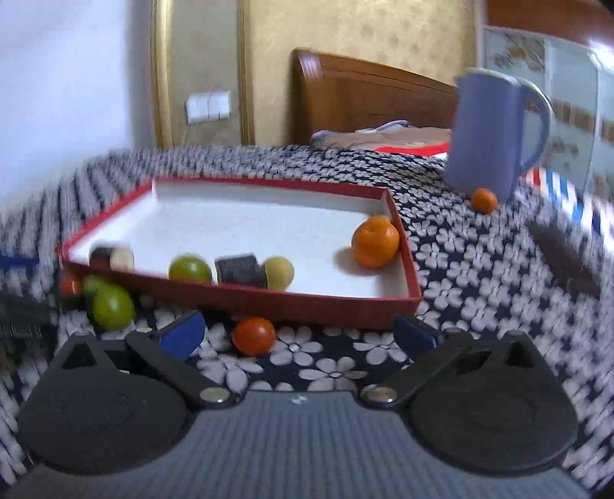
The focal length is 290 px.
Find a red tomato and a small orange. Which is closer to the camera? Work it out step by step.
Red tomato: at (254, 336), depth: about 16.7 cm
Small orange: at (376, 236), depth: about 23.9 cm
Depths: 16.7 < 23.9
Answer: red tomato
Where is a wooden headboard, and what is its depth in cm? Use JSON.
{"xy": [340, 94], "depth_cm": 124.9}
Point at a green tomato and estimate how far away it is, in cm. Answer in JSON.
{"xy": [114, 311], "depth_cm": 17.1}
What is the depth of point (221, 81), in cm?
95.9
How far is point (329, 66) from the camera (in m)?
1.184
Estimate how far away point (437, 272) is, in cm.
24.7
